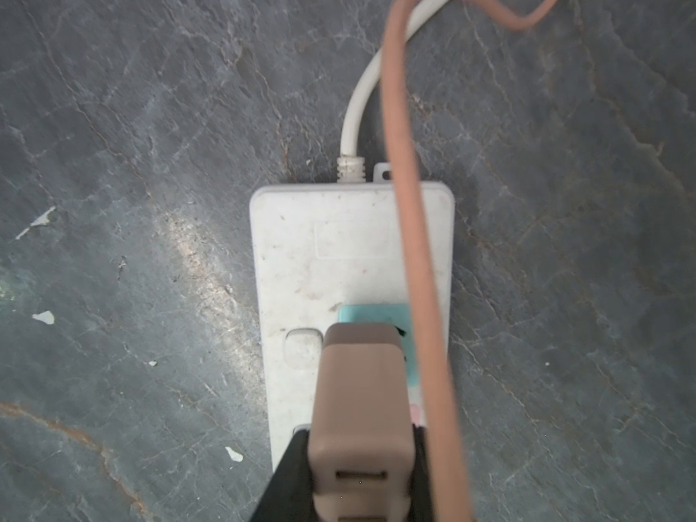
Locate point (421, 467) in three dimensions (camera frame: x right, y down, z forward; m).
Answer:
(0.016, 0.043, 0.069)

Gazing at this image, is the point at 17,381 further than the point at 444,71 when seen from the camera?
Yes

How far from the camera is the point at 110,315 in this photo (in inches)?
6.37

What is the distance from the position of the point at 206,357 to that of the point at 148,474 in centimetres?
7.9

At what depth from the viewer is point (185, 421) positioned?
173 mm

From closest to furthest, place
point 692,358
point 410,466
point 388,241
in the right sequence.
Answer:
1. point 410,466
2. point 388,241
3. point 692,358

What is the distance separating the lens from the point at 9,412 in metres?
0.175

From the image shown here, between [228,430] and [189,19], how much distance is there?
18.5cm

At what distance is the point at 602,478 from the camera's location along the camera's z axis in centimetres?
17.3

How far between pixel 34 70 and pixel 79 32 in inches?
1.01

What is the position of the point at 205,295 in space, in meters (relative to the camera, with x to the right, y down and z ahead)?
(-0.070, 0.016, 0.158)

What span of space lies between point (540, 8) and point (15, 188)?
24.3 cm

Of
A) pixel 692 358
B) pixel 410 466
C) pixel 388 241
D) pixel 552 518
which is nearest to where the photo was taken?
pixel 410 466

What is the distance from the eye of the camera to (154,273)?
0.514 ft

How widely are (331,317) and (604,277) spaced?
0.135m

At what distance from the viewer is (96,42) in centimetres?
13.7

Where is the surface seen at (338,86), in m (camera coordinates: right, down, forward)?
(-0.004, -0.071, 0.137)

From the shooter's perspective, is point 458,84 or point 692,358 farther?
point 692,358

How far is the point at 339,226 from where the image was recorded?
117mm

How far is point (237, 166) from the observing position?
0.145 m

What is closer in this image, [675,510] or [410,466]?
[410,466]

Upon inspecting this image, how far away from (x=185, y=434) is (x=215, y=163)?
0.137m

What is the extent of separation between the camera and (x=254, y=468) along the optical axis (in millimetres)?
178
